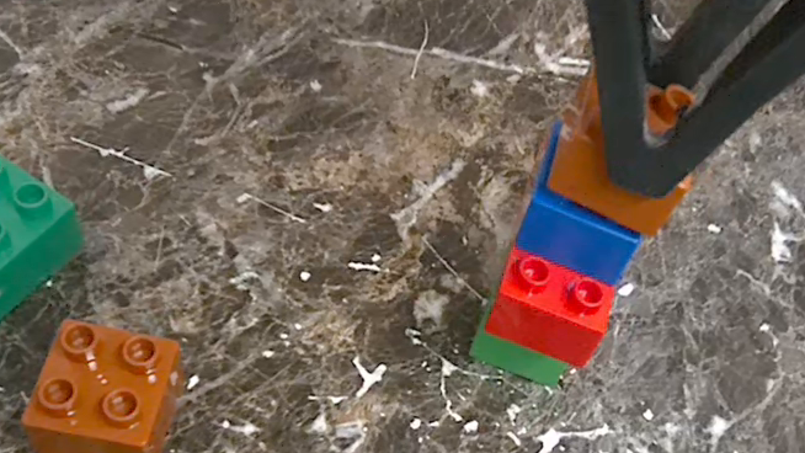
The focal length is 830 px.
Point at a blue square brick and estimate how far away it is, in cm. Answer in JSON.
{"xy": [563, 233], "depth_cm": 22.9}
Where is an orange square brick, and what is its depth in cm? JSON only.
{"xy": [112, 376], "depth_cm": 22.9}
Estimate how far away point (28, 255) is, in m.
0.246
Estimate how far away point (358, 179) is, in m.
0.310
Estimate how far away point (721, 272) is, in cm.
33.8
